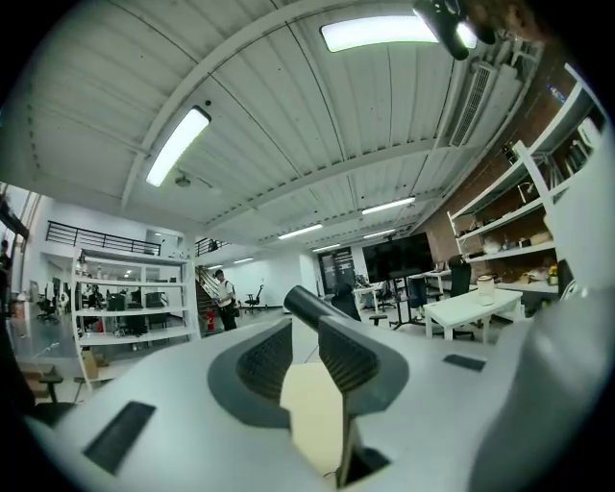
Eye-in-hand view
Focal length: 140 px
pixel x=395, y=181 vs pixel x=205, y=183 farther: pixel x=395, y=181
Distance (pixel x=207, y=193, pixel x=244, y=264) (meters): 3.67
pixel x=244, y=264 minus pixel x=244, y=208 depth (meters): 2.62
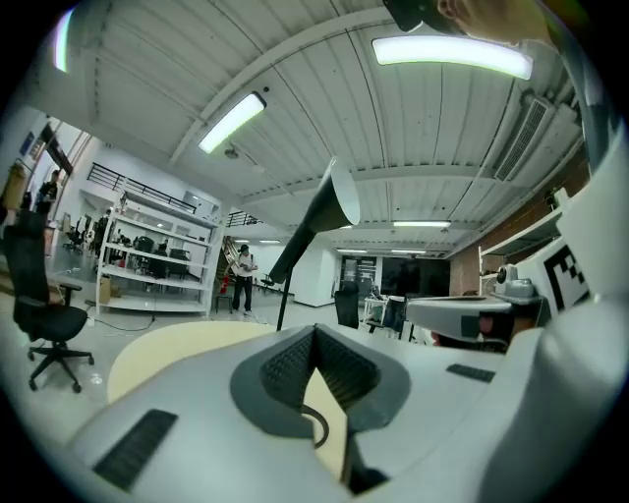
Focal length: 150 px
pixel x=314, y=188 vs pixel x=420, y=130 farther: pixel x=314, y=188
Distance (pixel x=314, y=188, pixel x=341, y=308) (meters): 2.13
pixel x=365, y=269 minus pixel x=203, y=135 depth (meters): 3.57
